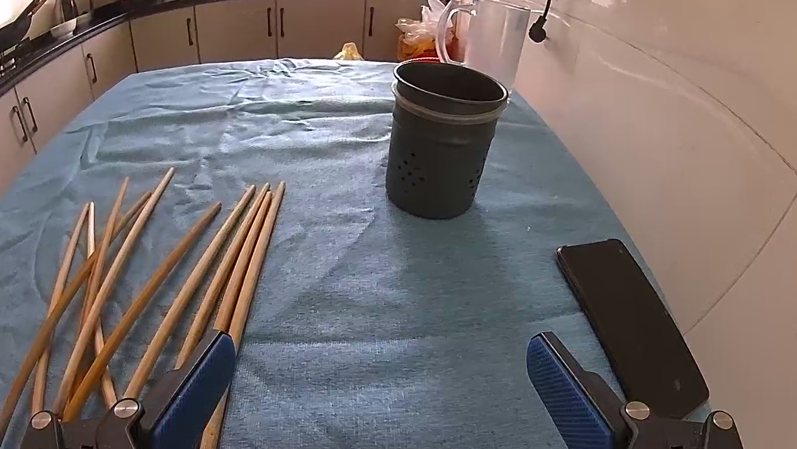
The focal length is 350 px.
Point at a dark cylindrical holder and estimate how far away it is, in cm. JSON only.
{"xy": [446, 107], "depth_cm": 20.6}
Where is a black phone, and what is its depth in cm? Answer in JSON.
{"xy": [657, 372], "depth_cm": 16.7}
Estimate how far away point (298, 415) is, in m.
0.153
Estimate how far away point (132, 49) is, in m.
1.181
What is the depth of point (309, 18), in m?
1.239
